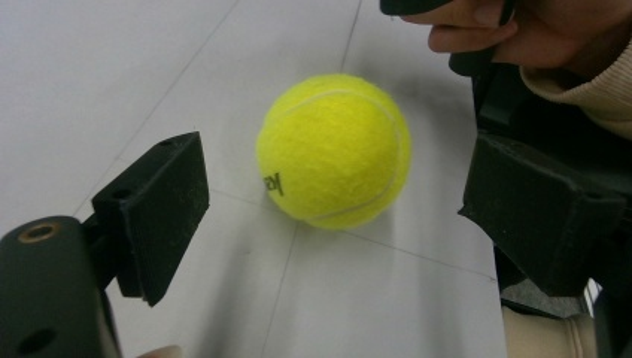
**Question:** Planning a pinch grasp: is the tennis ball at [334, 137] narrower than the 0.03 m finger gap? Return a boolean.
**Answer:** False

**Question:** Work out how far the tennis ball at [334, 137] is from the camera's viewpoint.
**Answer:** Approx. 11.0 cm.

